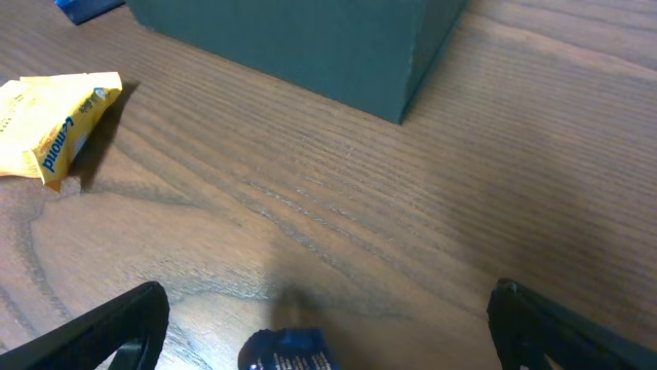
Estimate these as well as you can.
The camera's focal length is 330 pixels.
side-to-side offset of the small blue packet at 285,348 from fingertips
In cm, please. left: 1.4 cm
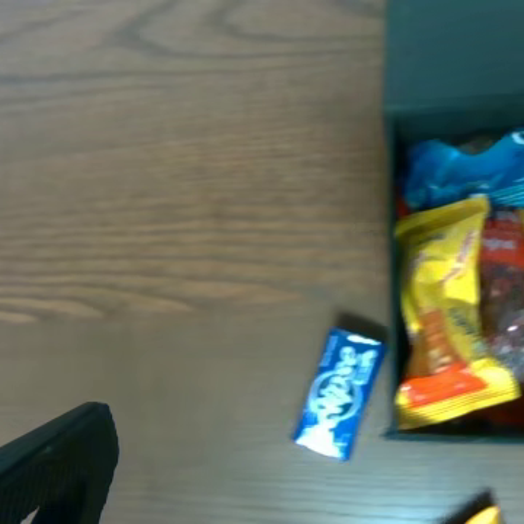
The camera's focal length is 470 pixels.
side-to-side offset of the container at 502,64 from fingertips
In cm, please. right: 10.2 cm
